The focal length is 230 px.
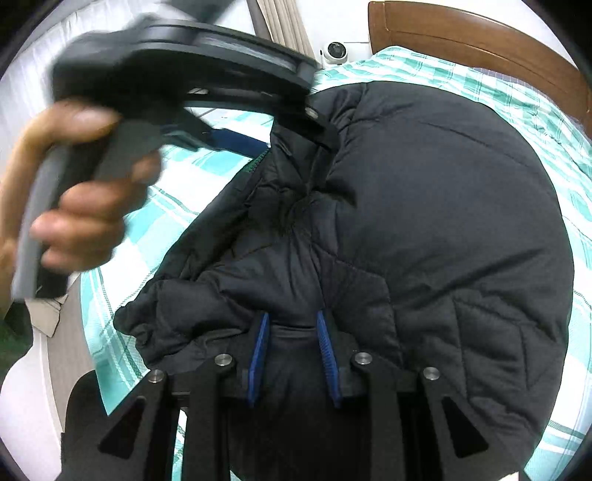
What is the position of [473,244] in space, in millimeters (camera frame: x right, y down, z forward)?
(96, -6, 91)

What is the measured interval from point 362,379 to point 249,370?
42 mm

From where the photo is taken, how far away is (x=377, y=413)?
0.168ft

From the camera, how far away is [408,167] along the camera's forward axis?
4.92 inches

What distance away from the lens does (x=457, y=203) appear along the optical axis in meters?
0.104

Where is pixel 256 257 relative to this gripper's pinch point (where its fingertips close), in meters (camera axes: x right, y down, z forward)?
(-0.022, -0.035, 0.012)

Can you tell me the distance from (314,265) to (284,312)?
3.4 cm

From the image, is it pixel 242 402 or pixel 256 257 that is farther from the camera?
pixel 256 257

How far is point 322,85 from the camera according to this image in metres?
0.680

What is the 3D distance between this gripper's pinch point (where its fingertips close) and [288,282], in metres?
0.022

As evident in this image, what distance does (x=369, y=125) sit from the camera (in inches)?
6.05

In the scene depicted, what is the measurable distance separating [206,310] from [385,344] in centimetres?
9.9

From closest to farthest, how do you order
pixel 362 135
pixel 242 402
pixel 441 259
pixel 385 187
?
pixel 242 402, pixel 441 259, pixel 385 187, pixel 362 135

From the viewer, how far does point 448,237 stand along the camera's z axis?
0.099 meters

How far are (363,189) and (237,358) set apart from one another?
11.7cm

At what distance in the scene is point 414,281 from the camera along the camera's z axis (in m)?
0.105

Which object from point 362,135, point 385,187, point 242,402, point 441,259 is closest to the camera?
point 242,402

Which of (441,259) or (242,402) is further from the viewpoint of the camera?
(441,259)

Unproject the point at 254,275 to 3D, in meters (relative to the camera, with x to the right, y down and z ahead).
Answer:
(-0.022, 0.011, 0.134)

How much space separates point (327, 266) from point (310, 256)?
0.041 ft

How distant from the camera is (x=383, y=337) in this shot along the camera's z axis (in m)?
0.107

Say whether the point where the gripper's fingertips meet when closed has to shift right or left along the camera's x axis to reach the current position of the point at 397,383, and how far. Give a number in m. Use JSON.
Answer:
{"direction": "right", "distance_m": 0.038}

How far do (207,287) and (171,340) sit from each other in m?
0.041

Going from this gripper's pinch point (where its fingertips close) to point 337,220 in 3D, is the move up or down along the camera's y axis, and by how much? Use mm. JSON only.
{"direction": "up", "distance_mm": 58}

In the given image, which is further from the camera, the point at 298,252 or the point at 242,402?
the point at 298,252

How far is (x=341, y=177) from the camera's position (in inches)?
5.69

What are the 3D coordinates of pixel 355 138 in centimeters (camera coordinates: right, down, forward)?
(5.0, -9.1, 15.5)
